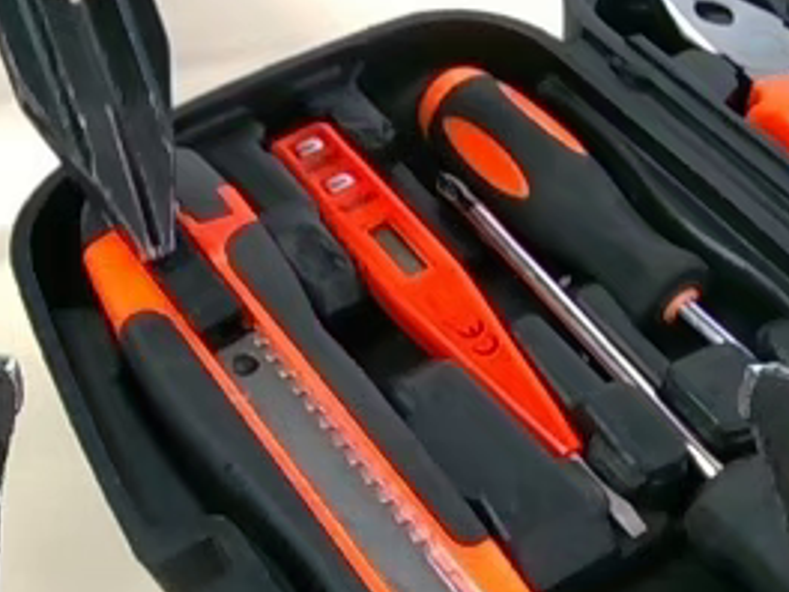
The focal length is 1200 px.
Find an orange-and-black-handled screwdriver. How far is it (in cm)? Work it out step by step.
Location: (515, 156)
Edges: (545, 253), (615, 183)
Size in the image = sqrt((615 - 545)**2 + (253 - 183)**2) = 99 px
Real size ~ 2.2 cm
Depth = focal length * real size / size in the image = 1200 * 2.2 / 99 = 26.7 cm
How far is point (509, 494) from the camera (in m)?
0.216
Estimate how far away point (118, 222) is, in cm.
24.1
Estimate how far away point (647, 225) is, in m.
0.254
